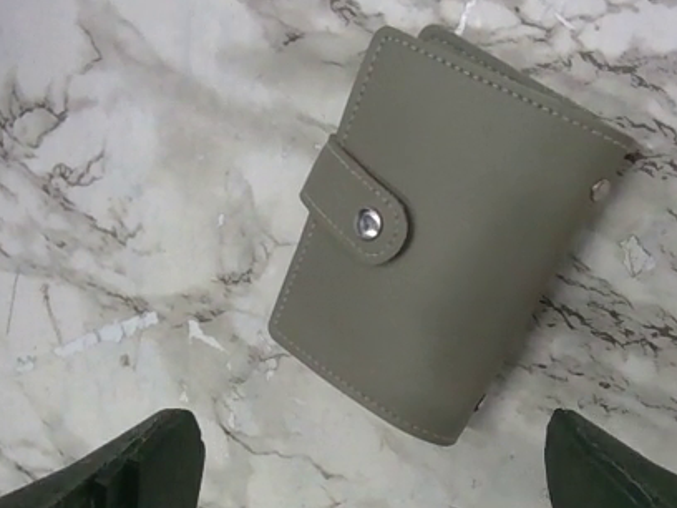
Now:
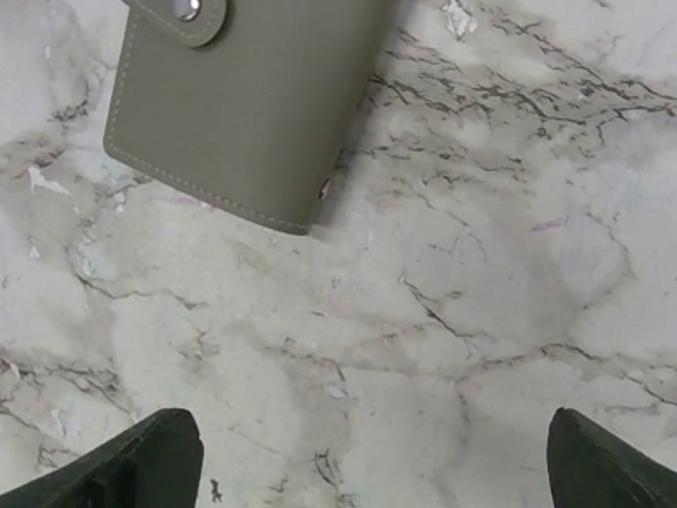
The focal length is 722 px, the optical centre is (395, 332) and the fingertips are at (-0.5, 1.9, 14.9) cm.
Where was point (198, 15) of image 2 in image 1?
[378, 236]
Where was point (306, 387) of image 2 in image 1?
out of view
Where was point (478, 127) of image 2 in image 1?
[643, 363]
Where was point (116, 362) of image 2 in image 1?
out of view
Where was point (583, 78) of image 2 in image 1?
out of view
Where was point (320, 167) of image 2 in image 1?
[476, 387]
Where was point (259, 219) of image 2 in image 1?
[405, 427]
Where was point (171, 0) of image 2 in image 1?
[353, 218]
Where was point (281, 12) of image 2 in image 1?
[459, 244]
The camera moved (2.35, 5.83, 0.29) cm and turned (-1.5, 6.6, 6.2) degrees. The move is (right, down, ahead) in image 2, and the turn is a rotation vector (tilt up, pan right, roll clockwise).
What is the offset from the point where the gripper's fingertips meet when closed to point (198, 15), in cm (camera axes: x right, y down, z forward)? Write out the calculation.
In image 1: (378, 236)
Lens distortion: small
Without the rotation = (378, 236) rotated by (1.5, -6.6, -6.2) degrees = (283, 223)
Disparity in y = 223 − 15 = 208 px
Pixels from centre = 223 − 332 = -109 px
Depth = (focal length × move down − pixels from centre × move ahead) / disparity = (722 × 5.83 − (-109) × 0.29) / 208 = (4209.26 − (-31.61)) / 208 = 4240.87 / 208 = 20.4 cm
Right of the camera = (x − centre x) × depth / focal length = (198 − 395) × 20.4 / 722 = -5.6 cm
Down from the camera = (y − centre y) × depth / focal length = (15 − 332) × 20.4 / 722 = -9.0 cm
Offset = (right, down, depth) − fingertips = (-5.6, -9.0, 20.4) − (-0.5, 1.9, 14.9) = (-5.1, -10.9, 5.5) cm
Between the fingers? no
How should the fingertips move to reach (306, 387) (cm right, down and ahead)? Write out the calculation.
In image 1: out of view, so can't triangulate
Depth ≈ 25.0 cm
Right of the camera = (x − centre x) × depth / focal length = (306 − 395) × 25.0 / 722 = -3.1 cm
Down from the camera = (y − centre y) × depth / focal length = (387 − 332) × 25.0 / 722 = 1.9 cm
Offset = (right, down, depth) − fingertips = (-3.1, 1.9, 25.0) − (-0.5, 1.9, 14.9) = (-2.6, 0.0, 10.1) cm
Between the fingers? no
